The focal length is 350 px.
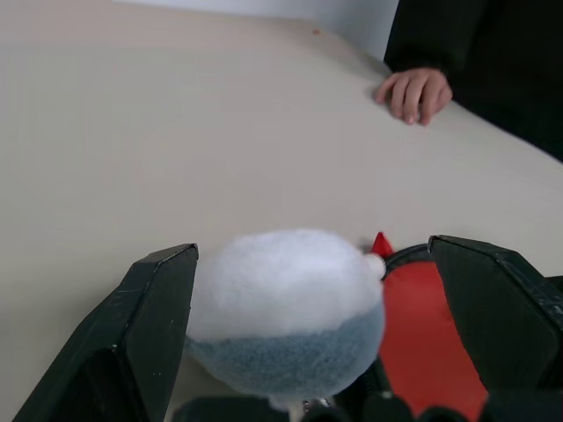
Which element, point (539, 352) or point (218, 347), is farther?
point (218, 347)

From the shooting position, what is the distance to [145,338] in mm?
67

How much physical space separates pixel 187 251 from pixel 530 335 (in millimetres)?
81

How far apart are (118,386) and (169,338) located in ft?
0.06

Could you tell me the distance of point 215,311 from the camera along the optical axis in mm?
118

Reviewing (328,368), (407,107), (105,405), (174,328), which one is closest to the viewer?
(105,405)

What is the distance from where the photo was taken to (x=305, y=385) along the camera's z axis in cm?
11.4

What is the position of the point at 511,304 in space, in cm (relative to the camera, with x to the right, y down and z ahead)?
(4.7, 1.9, 6.9)

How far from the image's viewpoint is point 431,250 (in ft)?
0.36

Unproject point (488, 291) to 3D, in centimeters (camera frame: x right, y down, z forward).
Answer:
(4.7, 1.8, 7.7)

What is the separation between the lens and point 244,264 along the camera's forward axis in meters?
0.12

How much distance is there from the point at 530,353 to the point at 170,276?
76 millimetres

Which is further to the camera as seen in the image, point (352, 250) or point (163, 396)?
point (352, 250)

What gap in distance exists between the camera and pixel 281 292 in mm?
119

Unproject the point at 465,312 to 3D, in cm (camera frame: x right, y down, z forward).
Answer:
(4.6, 2.5, 8.6)

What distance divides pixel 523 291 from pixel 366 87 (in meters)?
0.49

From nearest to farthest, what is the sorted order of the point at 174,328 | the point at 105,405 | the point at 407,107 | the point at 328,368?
the point at 105,405, the point at 174,328, the point at 328,368, the point at 407,107

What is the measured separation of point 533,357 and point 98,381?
0.08 m

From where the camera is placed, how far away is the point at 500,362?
72 mm

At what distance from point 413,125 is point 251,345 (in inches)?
16.29

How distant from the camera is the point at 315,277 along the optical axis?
0.12m

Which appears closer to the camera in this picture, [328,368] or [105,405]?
[105,405]

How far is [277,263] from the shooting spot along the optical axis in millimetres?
124
